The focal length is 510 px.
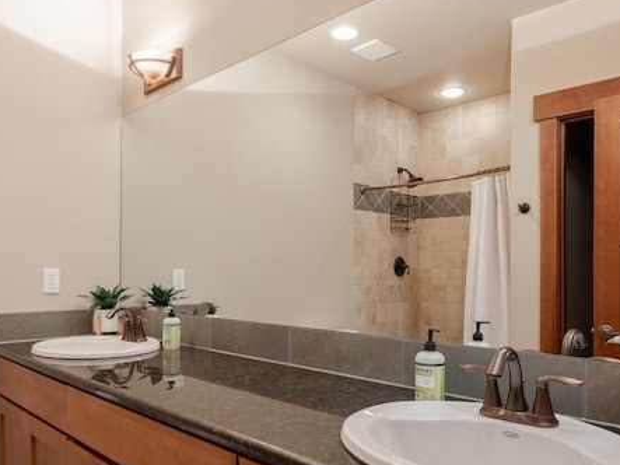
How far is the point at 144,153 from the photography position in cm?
246

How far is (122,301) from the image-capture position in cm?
239

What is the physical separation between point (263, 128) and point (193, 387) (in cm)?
103

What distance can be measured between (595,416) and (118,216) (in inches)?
86.7

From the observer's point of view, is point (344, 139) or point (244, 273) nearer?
point (344, 139)

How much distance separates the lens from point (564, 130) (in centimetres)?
112

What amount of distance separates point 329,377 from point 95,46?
6.53 ft

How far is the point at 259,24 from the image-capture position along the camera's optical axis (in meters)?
1.92

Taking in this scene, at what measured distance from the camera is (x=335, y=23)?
1633mm

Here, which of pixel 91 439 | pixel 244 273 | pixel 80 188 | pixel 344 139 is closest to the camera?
pixel 91 439

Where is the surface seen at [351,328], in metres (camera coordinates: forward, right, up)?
(1.49, 0.13, -0.29)

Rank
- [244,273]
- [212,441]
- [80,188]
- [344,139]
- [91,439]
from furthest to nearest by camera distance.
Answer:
[80,188] → [244,273] → [344,139] → [91,439] → [212,441]

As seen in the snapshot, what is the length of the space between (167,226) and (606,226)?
1814mm

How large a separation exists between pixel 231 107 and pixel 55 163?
881 millimetres

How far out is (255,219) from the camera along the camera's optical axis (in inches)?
75.9

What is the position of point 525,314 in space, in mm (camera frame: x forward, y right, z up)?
(1143, 499, -190)

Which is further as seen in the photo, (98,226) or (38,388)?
(98,226)

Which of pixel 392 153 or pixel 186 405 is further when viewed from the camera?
pixel 392 153

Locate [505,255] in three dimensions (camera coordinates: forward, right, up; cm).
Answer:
(119, 47, -6)

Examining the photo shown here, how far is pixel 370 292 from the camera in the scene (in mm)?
1464

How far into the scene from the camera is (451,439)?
37.4 inches

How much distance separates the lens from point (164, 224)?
235 centimetres

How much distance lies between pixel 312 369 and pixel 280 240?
497 millimetres
